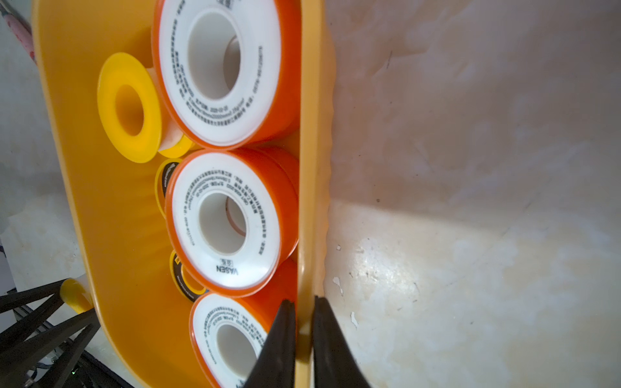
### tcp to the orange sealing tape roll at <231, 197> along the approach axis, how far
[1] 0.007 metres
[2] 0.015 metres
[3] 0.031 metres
[3] 0.031 metres

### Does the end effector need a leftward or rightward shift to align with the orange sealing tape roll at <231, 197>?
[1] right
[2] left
[2] left

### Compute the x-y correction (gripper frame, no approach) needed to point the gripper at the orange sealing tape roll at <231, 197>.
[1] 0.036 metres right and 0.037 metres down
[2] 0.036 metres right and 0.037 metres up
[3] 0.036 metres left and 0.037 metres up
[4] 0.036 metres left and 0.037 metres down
[3] 0.036 metres left and 0.037 metres up

